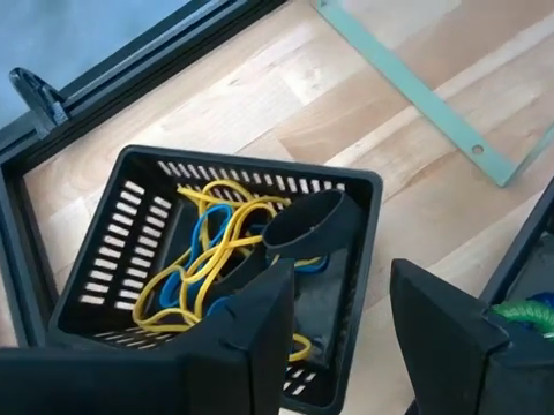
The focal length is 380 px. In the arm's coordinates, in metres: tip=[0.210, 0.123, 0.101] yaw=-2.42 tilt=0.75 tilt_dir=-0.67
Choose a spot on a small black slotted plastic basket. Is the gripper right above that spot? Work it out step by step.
Small black slotted plastic basket: at (135, 234)
Going straight down, the gripper lands at: (353, 305)
Gap right in the picture ≈ -0.133 m
Gap up in the picture ≈ 0.050 m
Picture right, in the arm's axes = (cos(yaw), sin(yaw)) = (cos(-2.42), sin(-2.42)) = (-0.751, -0.661)
Picture up, in the arm's axes = (-sin(yaw), cos(yaw)) = (0.661, -0.751)
Move = gap right × picture right + gap up × picture up = -0.133 × (-0.751, -0.661) + 0.050 × (0.661, -0.751) = (0.133, 0.050) m
Goal = tip + move = (0.210, 0.123) + (0.133, 0.050) = (0.343, 0.173) m
Length of the move = √(0.133² + 0.050²) = 0.142 m
Lined up (within 0.02 m)? 0.142 ≥ 0.02, so no
